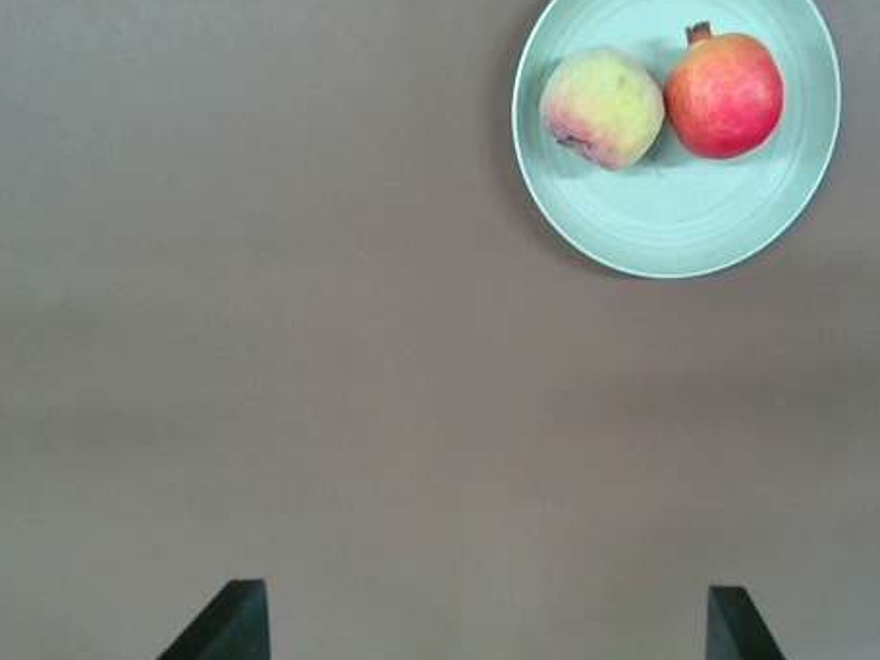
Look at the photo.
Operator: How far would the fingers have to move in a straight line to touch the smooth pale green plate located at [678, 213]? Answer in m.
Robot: 0.419
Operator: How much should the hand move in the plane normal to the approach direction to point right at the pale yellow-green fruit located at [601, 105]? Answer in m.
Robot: 0.049 right; 0.163 up
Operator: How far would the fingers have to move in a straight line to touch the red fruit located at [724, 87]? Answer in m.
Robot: 0.382
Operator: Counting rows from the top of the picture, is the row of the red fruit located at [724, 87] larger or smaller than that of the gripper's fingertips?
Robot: smaller
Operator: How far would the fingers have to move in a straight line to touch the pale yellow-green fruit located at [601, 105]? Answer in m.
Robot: 0.359
